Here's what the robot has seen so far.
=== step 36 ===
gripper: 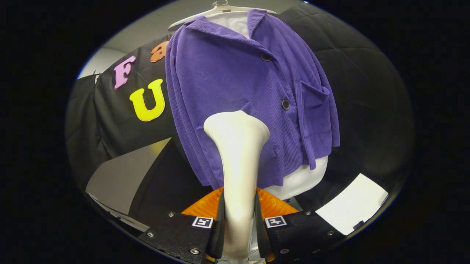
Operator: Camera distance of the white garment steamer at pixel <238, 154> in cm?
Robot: 12.1
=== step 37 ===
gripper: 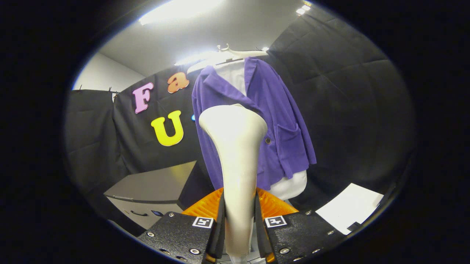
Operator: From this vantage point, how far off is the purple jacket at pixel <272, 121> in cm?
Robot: 43.6
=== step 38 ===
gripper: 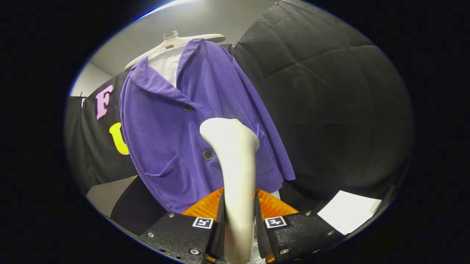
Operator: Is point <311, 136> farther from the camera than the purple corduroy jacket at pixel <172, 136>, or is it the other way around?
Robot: point <311, 136>
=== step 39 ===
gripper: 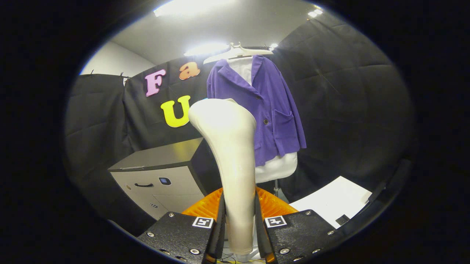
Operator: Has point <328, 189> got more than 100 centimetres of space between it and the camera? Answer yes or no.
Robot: no
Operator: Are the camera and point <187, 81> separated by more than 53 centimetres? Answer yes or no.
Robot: yes
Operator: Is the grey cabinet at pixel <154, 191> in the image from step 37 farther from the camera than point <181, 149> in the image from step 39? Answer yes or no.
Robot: no
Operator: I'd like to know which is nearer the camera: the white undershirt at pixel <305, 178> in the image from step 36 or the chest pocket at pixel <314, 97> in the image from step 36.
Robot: chest pocket
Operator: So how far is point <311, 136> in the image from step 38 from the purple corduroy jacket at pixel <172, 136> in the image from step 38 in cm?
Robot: 67.9
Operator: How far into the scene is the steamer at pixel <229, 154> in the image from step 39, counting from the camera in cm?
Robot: 12.1
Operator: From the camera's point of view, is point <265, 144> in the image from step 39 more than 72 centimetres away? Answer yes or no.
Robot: no
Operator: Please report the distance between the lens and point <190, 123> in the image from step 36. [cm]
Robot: 24.0
